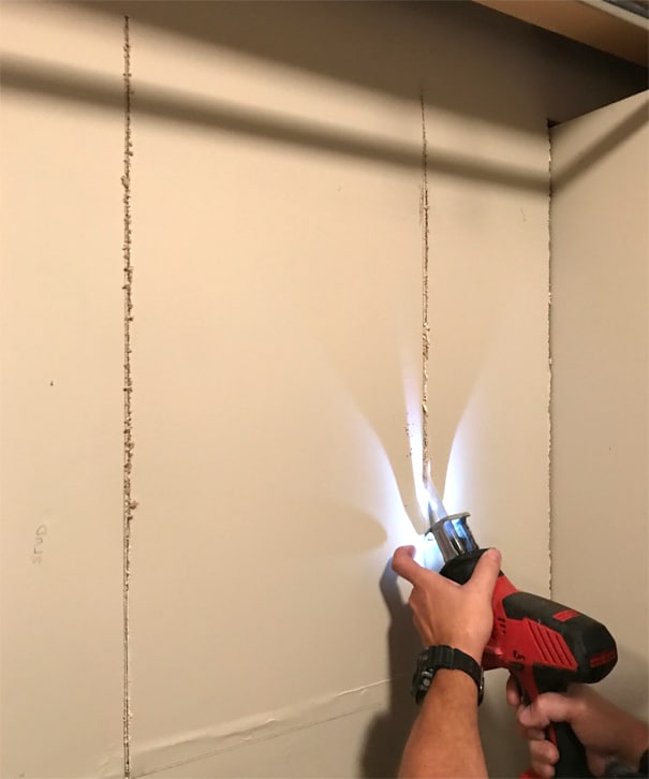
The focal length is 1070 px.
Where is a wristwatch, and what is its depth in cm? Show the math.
Position in the image: (444, 661)
Edge pixels: (415, 671), (481, 667)
Span in pixels = √((481 - 415)² + (671 - 667)²) = 66 px
Actual span ≈ 7.0 cm
Depth = focal length × actual span / span in pixels = 1070 × 7.0 / 66 = 113.5 cm
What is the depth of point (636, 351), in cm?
132.6
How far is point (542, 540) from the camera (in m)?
1.443
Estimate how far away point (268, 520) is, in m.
1.198
